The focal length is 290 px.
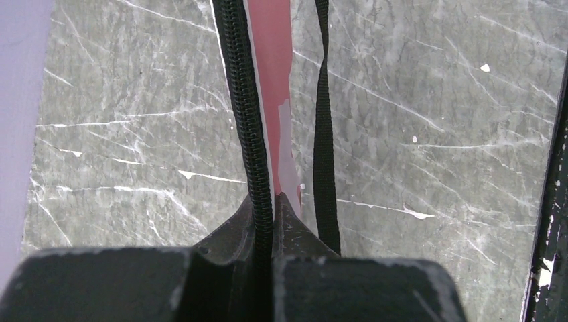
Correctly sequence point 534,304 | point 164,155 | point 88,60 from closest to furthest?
point 534,304 < point 164,155 < point 88,60

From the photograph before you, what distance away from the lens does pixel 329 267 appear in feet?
0.110

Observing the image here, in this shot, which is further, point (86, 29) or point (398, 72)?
point (86, 29)

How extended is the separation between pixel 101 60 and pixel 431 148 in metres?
0.481

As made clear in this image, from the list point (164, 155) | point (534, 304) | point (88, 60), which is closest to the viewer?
point (534, 304)

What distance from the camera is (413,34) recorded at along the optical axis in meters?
0.335

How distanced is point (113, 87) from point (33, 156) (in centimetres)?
18.7

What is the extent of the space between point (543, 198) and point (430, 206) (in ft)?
0.367

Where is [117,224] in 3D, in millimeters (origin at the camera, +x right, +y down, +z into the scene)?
(-247, 92, 428)

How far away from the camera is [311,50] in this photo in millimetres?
363

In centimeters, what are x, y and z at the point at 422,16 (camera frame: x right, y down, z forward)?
(16.3, -17.0, 33.3)

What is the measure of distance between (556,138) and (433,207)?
0.465ft

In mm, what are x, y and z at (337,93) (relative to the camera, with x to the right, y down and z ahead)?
(67, -85, 355)

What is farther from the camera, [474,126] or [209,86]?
[209,86]

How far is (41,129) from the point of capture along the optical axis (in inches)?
18.24

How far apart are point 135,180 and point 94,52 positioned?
0.687 ft

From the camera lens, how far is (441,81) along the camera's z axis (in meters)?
0.328

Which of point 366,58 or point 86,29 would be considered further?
point 86,29

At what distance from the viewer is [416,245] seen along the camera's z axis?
33.2cm

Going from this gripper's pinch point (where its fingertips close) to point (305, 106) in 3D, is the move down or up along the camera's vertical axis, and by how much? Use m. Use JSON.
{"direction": "up", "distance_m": 0.088}

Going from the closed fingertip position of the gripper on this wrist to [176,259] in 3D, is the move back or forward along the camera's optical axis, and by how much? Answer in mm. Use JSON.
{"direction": "back", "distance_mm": 115}

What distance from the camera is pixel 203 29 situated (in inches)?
15.69

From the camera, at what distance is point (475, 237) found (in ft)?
1.045

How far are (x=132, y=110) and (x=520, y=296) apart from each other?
0.538 metres

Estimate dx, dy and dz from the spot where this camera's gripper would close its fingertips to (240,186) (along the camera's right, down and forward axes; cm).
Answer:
(-5.1, 1.4, 23.5)

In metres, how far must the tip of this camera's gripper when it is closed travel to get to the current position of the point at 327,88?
0.241

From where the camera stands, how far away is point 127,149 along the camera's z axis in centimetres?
42.5
